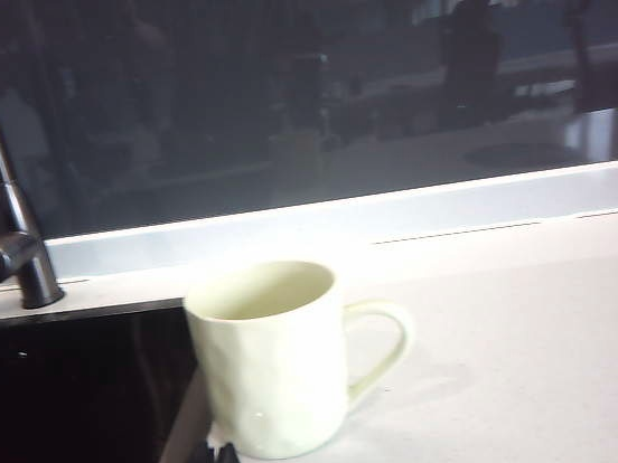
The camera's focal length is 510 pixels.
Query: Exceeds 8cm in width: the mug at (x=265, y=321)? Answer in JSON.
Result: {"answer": true}
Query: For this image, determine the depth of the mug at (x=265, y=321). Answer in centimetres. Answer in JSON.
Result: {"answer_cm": 24.9}
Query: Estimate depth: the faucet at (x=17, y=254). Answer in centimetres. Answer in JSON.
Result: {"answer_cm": 53.5}
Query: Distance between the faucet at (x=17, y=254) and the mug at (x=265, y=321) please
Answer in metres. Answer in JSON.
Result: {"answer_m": 0.389}
